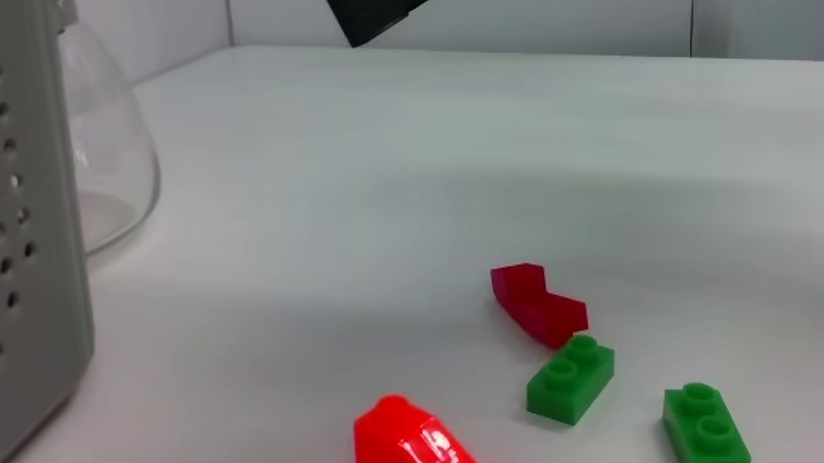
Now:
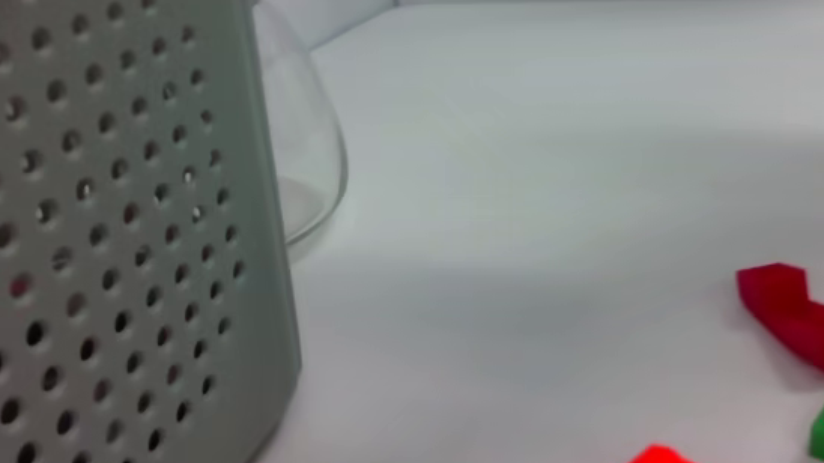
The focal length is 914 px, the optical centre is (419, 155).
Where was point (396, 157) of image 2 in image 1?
[211, 178]
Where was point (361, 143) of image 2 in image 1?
[179, 166]
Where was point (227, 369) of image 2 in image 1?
[15, 340]
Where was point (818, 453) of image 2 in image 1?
[533, 407]
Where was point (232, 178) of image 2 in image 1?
[27, 166]
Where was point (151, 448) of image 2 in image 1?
out of view
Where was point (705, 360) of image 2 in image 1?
[457, 341]
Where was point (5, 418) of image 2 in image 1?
out of view
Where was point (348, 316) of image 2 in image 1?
[146, 314]
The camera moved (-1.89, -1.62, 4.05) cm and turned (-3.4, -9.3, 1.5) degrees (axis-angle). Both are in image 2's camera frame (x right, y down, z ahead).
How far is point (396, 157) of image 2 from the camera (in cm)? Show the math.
Match in image 1: (211, 178)
Lens distortion: small
Without the rotation = (211, 178) rotated by (3.4, 9.3, -1.5) degrees = (363, 127)
Shift in x = 363 - 396 = -33 px
Pixels from centre = 363 - 419 = -56 px
Depth = (focal length · move right - pixels from centre · move ahead) / shift = (914 · (-1.89) - (-56) · 4.05) / (-33) = (-1727.46 - (-226.8)) / (-33) = -1500.66 / (-33) = 45.5 cm
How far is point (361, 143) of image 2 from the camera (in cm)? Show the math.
Match in image 1: (179, 166)
Lens distortion: small
Without the rotation = (179, 166) rotated by (3.4, 9.3, -1.5) degrees = (332, 116)
Shift in x = 332 - 361 = -29 px
Pixels from centre = 332 - 419 = -87 px
Depth = (focal length · move right - pixels from centre · move ahead) / shift = (914 · (-1.89) - (-87) · 4.05) / (-29) = (-1727.46 - (-352.35)) / (-29) = -1375.11 / (-29) = 47.4 cm
